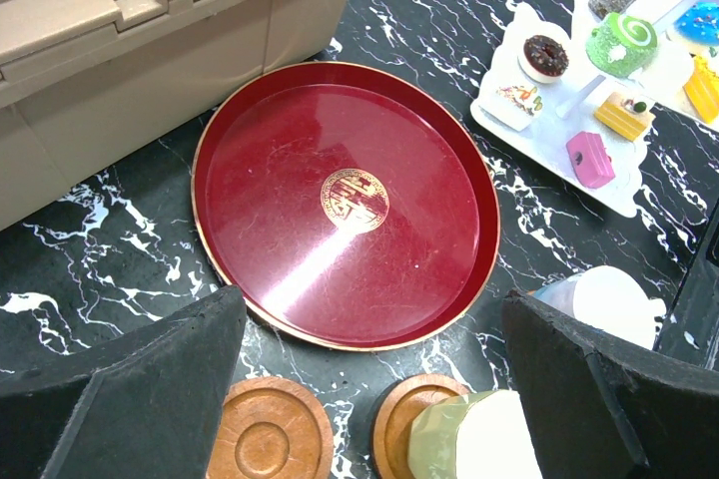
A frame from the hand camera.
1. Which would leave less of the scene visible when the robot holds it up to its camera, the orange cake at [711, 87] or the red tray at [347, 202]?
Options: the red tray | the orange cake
the red tray
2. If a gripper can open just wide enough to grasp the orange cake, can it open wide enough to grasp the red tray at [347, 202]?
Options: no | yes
no
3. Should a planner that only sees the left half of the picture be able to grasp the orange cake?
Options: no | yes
no
